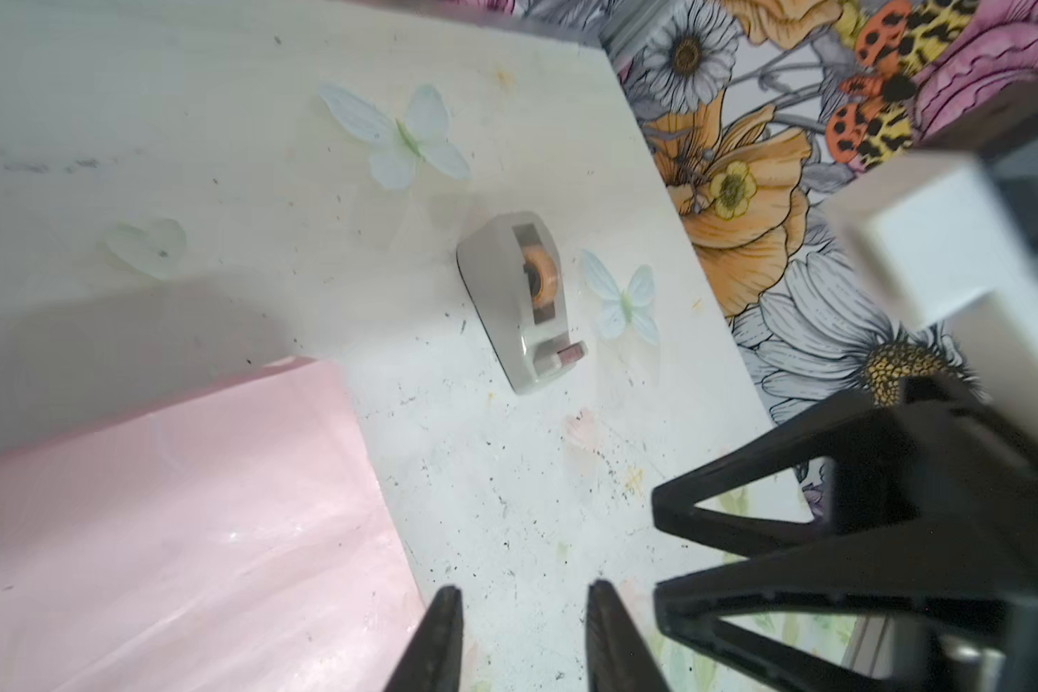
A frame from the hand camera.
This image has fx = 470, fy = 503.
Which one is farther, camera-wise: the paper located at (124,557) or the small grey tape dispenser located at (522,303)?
Looking at the paper located at (124,557) and the small grey tape dispenser located at (522,303), the one further back is the small grey tape dispenser.
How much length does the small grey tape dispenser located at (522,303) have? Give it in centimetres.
The physical length of the small grey tape dispenser located at (522,303) comes to roughly 11.2 centimetres.
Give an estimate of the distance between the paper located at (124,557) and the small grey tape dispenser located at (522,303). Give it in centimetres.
Straight-line distance, the paper located at (124,557) to the small grey tape dispenser located at (522,303): 23.8 centimetres.
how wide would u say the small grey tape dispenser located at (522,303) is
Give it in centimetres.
For the small grey tape dispenser located at (522,303), the width is 6.6 centimetres.
